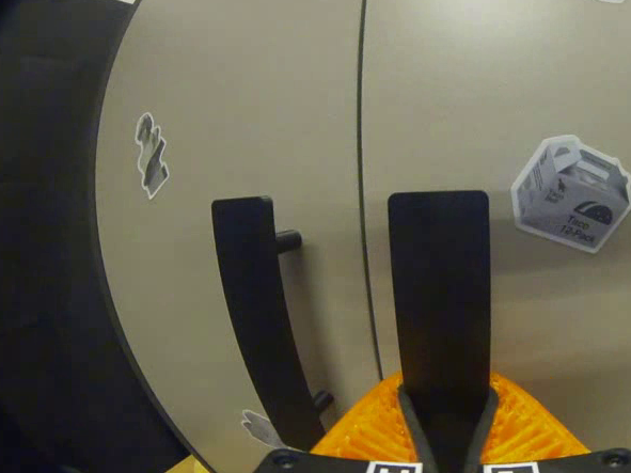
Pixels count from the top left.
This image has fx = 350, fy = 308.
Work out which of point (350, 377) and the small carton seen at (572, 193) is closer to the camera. small carton seen at (572, 193)
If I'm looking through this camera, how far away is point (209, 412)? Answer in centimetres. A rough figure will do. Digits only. 24
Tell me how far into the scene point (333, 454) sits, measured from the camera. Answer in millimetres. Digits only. 79
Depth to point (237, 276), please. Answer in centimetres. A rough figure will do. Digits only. 12
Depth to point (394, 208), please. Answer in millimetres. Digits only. 96
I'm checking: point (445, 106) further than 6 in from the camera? Nope
